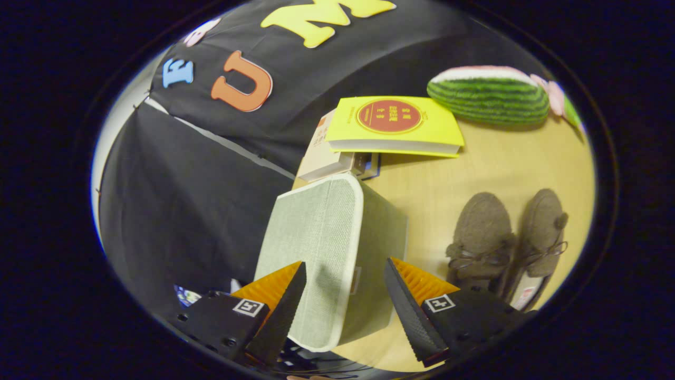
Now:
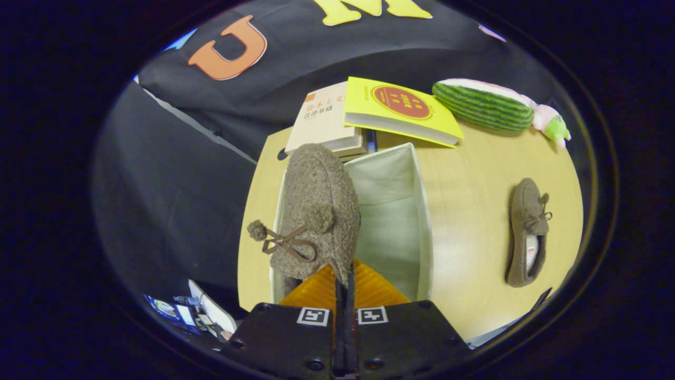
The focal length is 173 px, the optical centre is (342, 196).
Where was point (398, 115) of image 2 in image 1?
[379, 133]
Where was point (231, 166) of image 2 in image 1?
[275, 183]
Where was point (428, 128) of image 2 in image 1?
[415, 141]
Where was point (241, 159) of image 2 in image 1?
[284, 177]
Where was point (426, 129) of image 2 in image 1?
[413, 142]
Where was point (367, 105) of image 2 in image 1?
[348, 129]
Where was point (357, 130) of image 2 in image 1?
[345, 154]
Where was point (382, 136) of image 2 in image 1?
[387, 153]
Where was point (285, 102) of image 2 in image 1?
[309, 126]
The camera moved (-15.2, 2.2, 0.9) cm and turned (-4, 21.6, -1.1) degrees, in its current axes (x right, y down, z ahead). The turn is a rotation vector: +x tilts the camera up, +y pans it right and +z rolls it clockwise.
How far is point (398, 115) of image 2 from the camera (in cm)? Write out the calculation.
Same point in image 1: (379, 133)
Lens distortion: too large to triangulate
Depth ≈ 28.5 cm
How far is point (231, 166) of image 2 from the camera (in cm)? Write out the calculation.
Same point in image 1: (275, 183)
Lens distortion: too large to triangulate
Depth ≈ 76.1 cm
